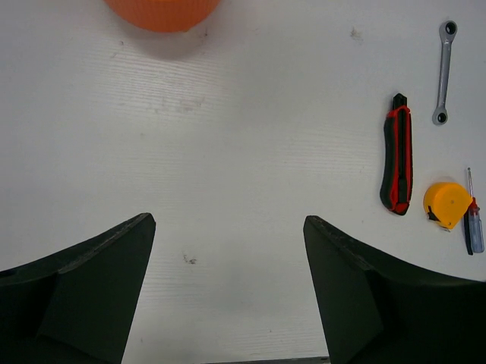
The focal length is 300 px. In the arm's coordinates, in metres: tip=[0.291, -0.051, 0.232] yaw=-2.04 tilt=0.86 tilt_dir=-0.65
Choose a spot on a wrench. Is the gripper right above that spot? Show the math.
Wrench: at (448, 30)
Spot straight below the gripper: (200, 192)
Error right in the image ≈ 0.336 m
Error up in the image ≈ 0.219 m
Image right, in the arm's axes = (cos(yaw), sin(yaw)) = (cos(-2.04), sin(-2.04)) = (-0.452, -0.892)
Image up, in the arm's axes = (-sin(yaw), cos(yaw)) = (0.892, -0.452)
Move = error right × image right + error up × image up = 0.336 × (-0.452, -0.892) + 0.219 × (0.892, -0.452) = (0.043, -0.399) m
New position = tip + move = (0.291, -0.051) + (0.043, -0.399) = (0.334, -0.450) m
Distance to move = √(0.043² + (-0.399)²) = 0.401 m
Lined up (within 0.02 m)? 0.401 ≥ 0.02, so no
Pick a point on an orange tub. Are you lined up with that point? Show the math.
Orange tub: at (157, 15)
Spot straight below the gripper: (200, 192)
Error right in the image ≈ -0.044 m
Error up in the image ≈ 0.174 m
Image right, in the arm's axes = (cos(yaw), sin(yaw)) = (cos(-2.04), sin(-2.04)) = (-0.452, -0.892)
Image up, in the arm's axes = (-sin(yaw), cos(yaw)) = (0.892, -0.452)
Move = error right × image right + error up × image up = -0.044 × (-0.452, -0.892) + 0.174 × (0.892, -0.452) = (0.175, -0.039) m
New position = tip + move = (0.291, -0.051) + (0.175, -0.039) = (0.466, -0.090) m
Distance to move = √(0.175² + (-0.039)²) = 0.179 m
Lined up (within 0.02 m)? 0.179 ≥ 0.02, so no
